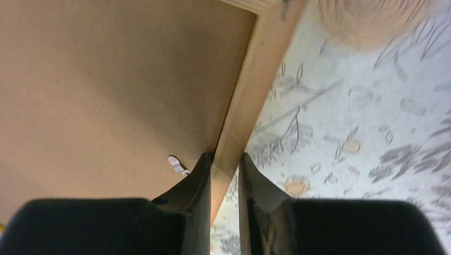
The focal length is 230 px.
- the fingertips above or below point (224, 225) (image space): above
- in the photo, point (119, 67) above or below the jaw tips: above
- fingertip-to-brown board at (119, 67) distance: 0.084m
